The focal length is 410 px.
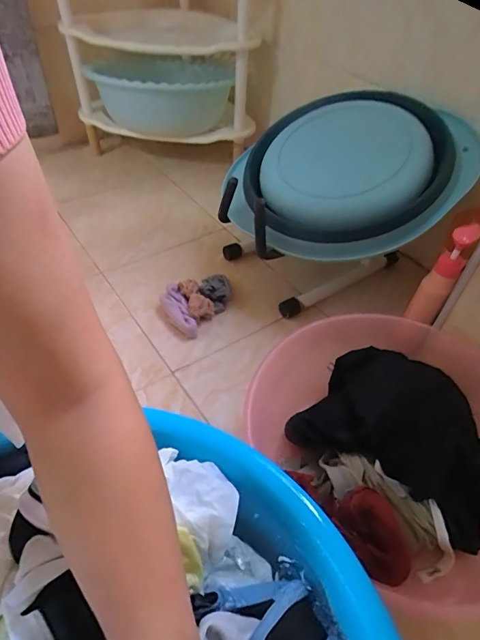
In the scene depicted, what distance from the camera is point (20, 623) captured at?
0.932 feet

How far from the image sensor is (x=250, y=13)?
0.95m

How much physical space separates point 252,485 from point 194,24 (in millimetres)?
1103

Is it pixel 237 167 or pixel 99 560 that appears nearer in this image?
pixel 99 560

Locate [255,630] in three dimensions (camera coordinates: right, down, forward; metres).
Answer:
(0.011, 0.232, 0.306)

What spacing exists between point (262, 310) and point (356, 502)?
42.7 cm

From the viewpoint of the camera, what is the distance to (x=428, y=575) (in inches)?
18.32

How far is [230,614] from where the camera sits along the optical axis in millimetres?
313

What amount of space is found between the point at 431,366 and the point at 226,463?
0.34 m

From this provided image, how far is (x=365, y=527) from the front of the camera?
0.42m

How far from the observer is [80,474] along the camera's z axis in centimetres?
23.3

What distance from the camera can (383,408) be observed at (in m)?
0.55

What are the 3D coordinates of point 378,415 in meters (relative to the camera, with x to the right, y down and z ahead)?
(0.183, 0.126, 0.539)

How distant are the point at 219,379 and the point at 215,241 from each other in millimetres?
363

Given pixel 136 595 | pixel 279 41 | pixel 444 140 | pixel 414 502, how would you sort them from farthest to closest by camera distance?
pixel 279 41, pixel 444 140, pixel 414 502, pixel 136 595

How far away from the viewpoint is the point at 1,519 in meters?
0.35

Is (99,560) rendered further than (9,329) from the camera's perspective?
Yes

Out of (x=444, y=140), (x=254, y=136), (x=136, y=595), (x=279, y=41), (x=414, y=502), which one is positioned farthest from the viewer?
(x=254, y=136)

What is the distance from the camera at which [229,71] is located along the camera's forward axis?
41.42 inches

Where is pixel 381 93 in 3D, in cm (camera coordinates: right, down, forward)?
(25.5, -40.8, 73.9)

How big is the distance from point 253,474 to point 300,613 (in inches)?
4.28

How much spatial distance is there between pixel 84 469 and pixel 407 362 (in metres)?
0.48

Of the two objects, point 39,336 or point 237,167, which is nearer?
point 39,336
